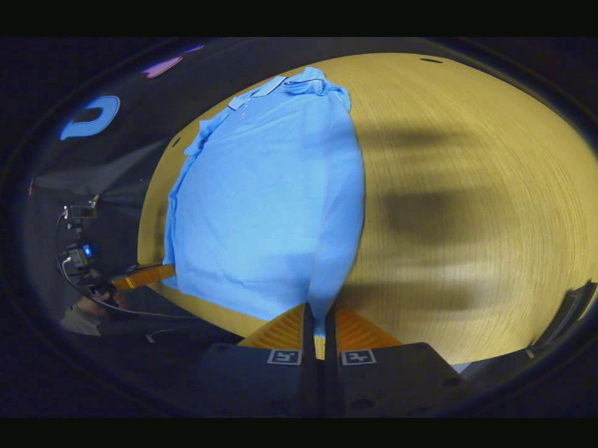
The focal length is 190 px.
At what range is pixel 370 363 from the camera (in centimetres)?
5.4

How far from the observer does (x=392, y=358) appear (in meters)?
0.055

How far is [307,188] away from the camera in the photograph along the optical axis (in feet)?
0.601

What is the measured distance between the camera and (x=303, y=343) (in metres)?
0.083

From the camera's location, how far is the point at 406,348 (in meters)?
0.059

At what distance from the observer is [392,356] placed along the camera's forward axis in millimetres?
56

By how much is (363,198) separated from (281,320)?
127 mm

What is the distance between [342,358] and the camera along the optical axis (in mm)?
62

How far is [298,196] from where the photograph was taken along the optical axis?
187 mm

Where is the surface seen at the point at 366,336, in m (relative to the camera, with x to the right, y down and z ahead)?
(0.038, 0.074, 0.085)

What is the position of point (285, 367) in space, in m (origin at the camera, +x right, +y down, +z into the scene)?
(-0.008, 0.068, 0.056)

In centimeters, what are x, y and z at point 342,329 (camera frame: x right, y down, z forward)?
(2.6, 7.5, 9.8)

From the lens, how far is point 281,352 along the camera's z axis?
6.8cm
